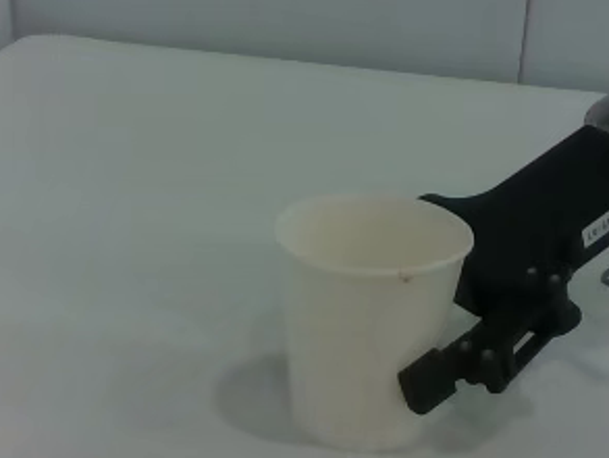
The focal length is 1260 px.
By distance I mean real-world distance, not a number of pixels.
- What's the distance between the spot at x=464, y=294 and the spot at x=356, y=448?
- 0.073 metres.
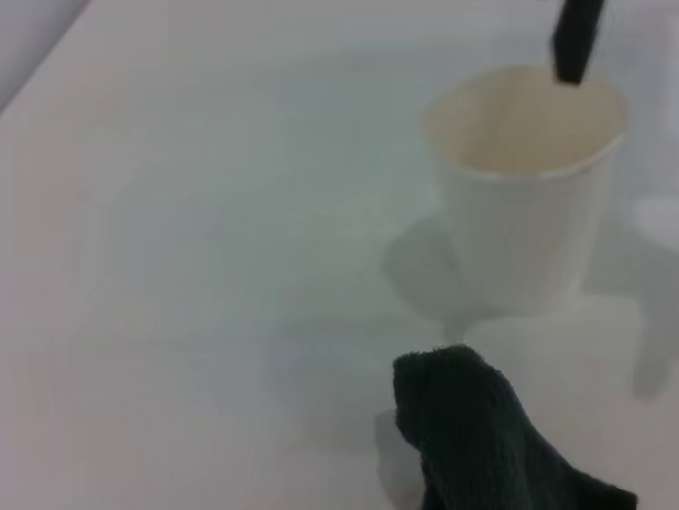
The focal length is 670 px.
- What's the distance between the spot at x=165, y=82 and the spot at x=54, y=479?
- 0.299 metres.
